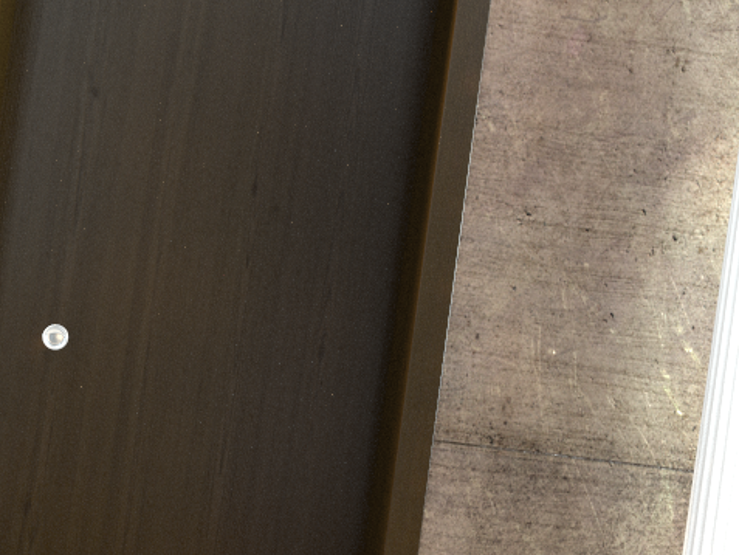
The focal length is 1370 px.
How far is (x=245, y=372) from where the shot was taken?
2869mm

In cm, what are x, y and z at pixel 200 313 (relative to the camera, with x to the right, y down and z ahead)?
(-35, 8, 285)

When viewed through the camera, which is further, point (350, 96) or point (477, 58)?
point (350, 96)

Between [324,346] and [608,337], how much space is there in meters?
0.59

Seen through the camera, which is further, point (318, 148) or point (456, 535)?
point (318, 148)

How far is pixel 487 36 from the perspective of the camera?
8.82 feet

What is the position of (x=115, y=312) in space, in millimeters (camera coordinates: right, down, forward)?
(-522, 71, 2830)

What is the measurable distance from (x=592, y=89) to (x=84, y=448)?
126cm

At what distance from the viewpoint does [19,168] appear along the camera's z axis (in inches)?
110

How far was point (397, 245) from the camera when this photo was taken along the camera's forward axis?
115 inches

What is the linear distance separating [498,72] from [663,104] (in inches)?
13.6

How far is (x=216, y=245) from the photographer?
286 centimetres

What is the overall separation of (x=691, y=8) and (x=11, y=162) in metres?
1.41

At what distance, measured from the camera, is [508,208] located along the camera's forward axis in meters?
2.70

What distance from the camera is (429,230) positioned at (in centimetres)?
267

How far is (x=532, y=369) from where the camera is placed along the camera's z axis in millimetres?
2709

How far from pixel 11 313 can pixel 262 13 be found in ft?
2.64

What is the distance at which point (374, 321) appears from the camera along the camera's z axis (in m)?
2.90

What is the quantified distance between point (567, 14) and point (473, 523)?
102 cm

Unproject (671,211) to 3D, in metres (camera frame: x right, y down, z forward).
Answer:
(0.61, -0.13, 2.74)
